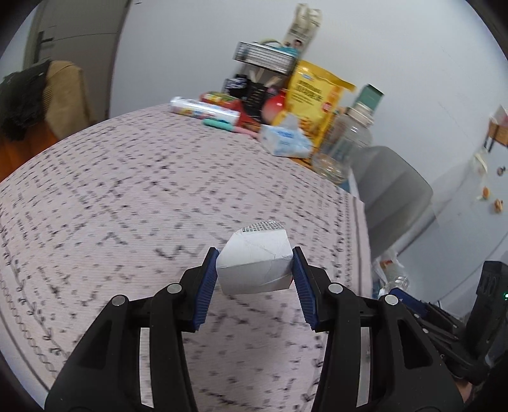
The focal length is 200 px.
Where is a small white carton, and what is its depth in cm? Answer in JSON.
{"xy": [254, 264], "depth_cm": 10.7}
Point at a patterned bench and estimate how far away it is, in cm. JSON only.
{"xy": [126, 196], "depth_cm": 23.7}
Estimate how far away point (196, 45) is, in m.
0.816
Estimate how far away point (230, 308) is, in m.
0.185
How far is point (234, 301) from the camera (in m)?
0.193
